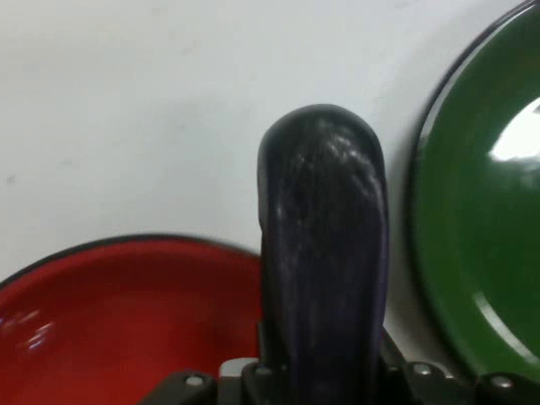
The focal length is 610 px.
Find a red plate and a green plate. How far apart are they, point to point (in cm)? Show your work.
Red plate: pixel (75, 343), depth ≈ 29.2 cm
Green plate: pixel (480, 221), depth ≈ 27.9 cm
Offset across the image ≈ 19.6 cm
Depth offset = 29.2 - 27.9 = 1.3 cm
Straight-line distance = √(offset across the image² + depth offset²) = √(19.6² + 1.3²) = 19.6 cm
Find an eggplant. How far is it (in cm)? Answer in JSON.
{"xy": [324, 263], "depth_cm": 15.1}
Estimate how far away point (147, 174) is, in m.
0.31
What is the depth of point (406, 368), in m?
0.14
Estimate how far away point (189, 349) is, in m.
0.29
